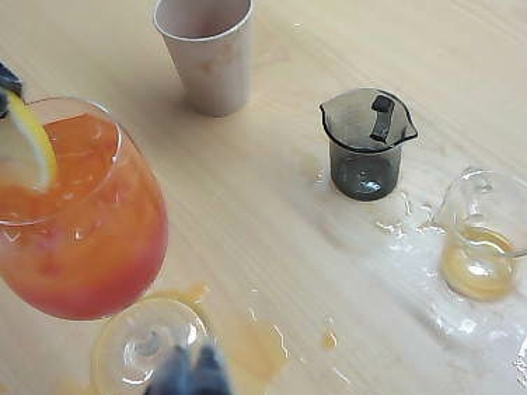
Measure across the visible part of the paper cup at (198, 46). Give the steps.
Real span ≈ 6.4 cm
Edges: (167, 46), (251, 48)
Apparent span = √((251 - 167)² + (48 - 46)²) = 84 px
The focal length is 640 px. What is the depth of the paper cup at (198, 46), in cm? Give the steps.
Depth = focal length × real span / apparent span = 640 × 6.4 / 84 = 48.8 cm
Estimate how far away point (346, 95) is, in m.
0.45
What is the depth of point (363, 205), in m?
0.46
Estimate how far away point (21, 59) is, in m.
0.60
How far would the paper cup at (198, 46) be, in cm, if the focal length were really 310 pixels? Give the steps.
Depth = focal length × real span / apparent span = 310 × 6.4 / 84 = 23.6 cm
